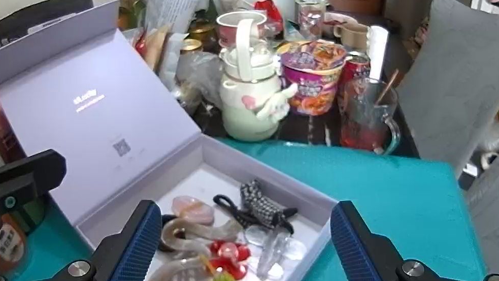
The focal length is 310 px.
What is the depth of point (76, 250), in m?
0.342
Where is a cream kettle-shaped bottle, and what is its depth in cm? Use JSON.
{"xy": [254, 99], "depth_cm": 46.4}
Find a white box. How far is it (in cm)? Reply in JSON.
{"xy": [76, 92], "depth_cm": 37.9}
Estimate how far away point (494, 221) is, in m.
0.388
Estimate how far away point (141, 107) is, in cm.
41.5
